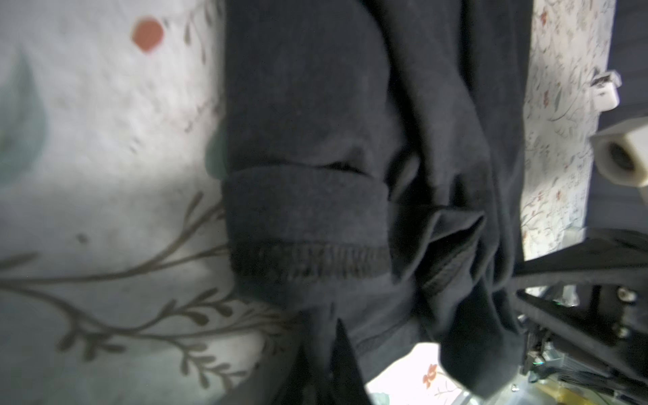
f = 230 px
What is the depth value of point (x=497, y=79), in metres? 0.122 metres
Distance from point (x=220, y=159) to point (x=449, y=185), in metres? 0.096 metres
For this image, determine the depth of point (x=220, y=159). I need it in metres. 0.070 metres
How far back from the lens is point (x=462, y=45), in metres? 0.120 metres
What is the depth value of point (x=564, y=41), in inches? 10.4 inches
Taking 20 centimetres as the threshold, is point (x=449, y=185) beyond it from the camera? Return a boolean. false
